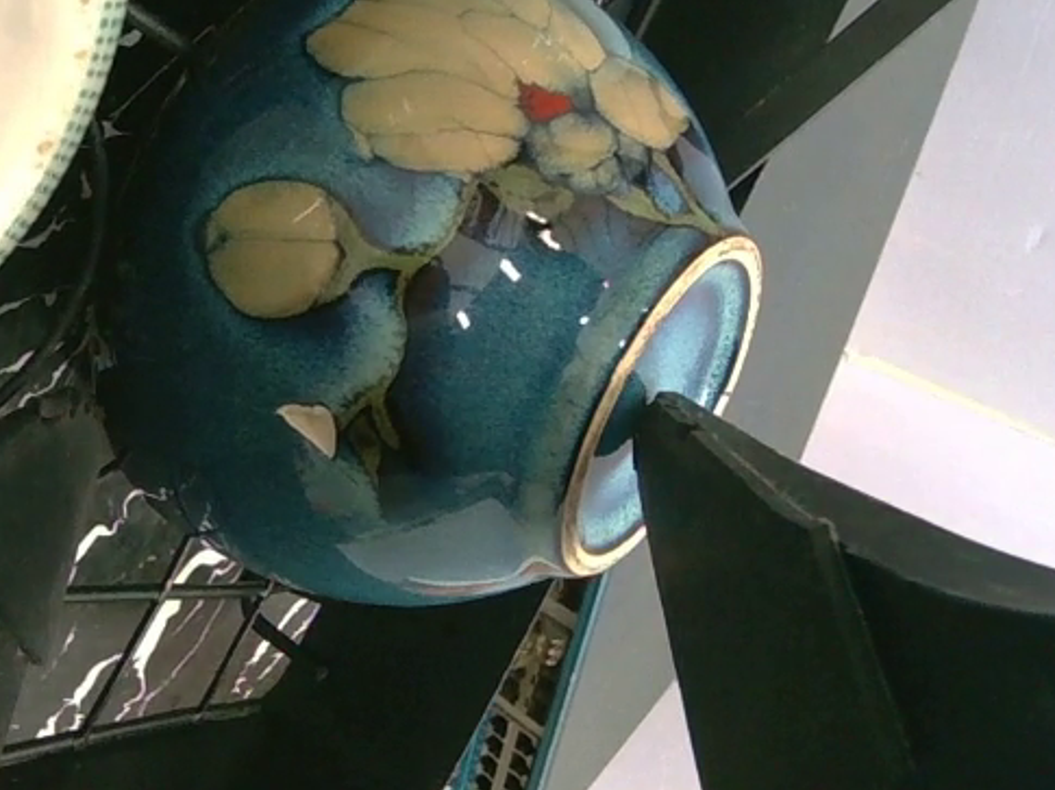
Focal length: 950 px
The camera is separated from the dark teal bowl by 12.2 centimetres.
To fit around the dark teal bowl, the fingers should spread 8.0 centimetres.
